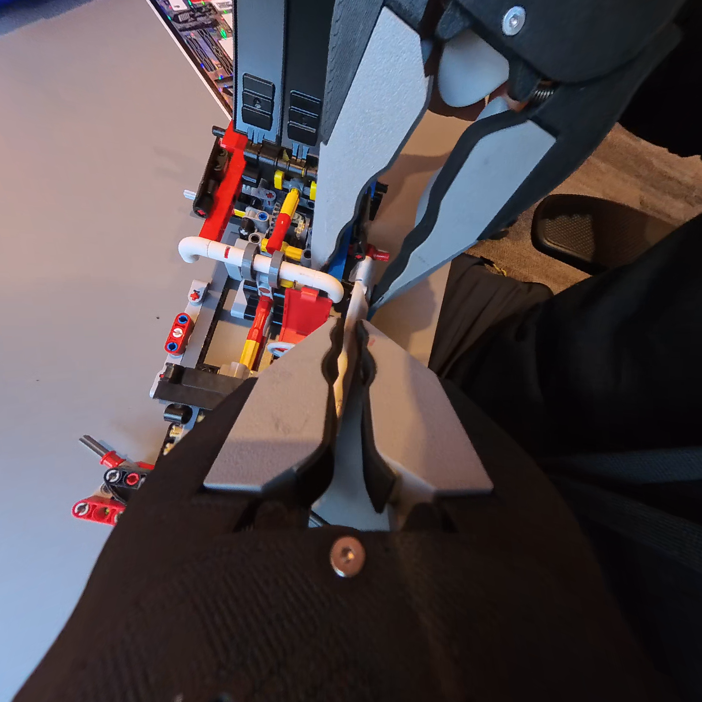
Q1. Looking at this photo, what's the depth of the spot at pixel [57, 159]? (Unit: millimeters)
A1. 188mm.

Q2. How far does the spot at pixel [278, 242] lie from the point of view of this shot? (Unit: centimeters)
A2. 15.1cm.

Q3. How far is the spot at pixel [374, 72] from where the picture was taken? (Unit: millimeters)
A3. 97mm.

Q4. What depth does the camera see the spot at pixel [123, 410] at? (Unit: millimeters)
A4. 163mm.

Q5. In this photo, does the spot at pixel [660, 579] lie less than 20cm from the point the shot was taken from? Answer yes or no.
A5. Yes.

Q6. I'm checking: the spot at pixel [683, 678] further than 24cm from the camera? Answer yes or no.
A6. No.

